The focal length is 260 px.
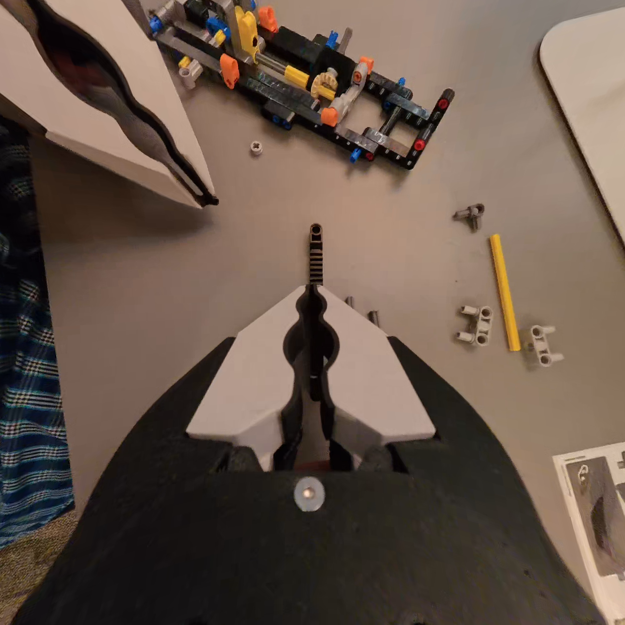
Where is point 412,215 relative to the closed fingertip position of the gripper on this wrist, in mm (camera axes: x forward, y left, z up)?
(17, -64, 48)

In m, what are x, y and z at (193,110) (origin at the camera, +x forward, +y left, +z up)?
(0.179, 0.081, 0.138)

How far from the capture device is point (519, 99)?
0.595 feet

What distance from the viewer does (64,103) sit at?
0.348ft

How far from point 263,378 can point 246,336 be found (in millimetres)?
21

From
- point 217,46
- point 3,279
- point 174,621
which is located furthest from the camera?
point 217,46

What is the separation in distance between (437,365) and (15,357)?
256 millimetres

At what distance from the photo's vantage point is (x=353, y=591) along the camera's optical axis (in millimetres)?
39

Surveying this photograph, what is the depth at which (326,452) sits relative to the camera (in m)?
0.15

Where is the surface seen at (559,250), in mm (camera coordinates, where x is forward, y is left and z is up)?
(166, -157, 39)

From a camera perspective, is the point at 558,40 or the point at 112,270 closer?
the point at 112,270

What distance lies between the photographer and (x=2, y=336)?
15.4cm

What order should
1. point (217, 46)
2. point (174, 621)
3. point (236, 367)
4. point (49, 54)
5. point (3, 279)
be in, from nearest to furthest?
point (174, 621), point (236, 367), point (49, 54), point (3, 279), point (217, 46)

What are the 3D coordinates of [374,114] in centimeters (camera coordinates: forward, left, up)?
(17.9, -4.3, 13.5)

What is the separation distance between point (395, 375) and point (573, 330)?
155 mm

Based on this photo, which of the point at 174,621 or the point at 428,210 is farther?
the point at 428,210

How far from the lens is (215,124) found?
0.18 metres

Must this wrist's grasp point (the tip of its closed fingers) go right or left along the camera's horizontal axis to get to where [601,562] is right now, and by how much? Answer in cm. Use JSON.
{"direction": "right", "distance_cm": 15.4}

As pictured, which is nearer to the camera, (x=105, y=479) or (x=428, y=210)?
(x=105, y=479)

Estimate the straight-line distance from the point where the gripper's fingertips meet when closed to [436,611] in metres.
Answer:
0.13

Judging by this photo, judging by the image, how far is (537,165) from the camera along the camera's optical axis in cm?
17.5

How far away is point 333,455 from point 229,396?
100 mm

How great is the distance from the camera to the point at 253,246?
0.544 ft

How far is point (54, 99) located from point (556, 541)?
12.45 inches

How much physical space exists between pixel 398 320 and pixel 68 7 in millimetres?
198

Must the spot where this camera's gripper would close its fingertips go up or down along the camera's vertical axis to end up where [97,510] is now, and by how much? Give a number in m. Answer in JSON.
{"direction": "down", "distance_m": 0.053}

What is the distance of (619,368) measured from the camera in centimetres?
15.5
